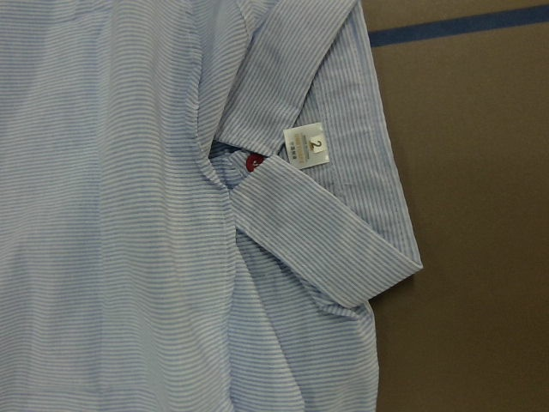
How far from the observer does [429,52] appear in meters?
0.231

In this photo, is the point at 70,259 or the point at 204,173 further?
the point at 70,259

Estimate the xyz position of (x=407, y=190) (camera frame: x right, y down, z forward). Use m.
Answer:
(0.076, -0.008, 0.229)

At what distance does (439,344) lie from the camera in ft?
0.719

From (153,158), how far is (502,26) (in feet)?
0.702

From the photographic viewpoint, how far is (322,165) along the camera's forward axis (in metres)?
0.237

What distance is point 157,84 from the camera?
0.792 ft

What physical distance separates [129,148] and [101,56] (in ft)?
0.289

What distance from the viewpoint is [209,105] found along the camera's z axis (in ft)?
0.776

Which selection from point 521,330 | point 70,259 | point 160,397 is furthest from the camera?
point 70,259

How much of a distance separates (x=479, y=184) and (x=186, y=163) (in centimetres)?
16.8

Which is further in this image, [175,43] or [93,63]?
[93,63]

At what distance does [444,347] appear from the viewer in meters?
0.219

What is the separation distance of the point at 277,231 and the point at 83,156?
0.143 meters

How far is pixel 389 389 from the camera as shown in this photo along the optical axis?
223 mm

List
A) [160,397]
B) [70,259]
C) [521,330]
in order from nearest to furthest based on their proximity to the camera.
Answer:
[521,330]
[160,397]
[70,259]

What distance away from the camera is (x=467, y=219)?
222 millimetres

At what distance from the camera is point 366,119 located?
0.233 m

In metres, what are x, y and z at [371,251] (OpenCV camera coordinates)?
(0.053, 0.026, 0.218)

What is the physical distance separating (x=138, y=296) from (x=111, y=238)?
0.039 metres

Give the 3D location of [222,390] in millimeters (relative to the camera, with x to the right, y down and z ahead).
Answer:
(-31, 110, 234)

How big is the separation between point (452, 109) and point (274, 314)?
0.158 meters
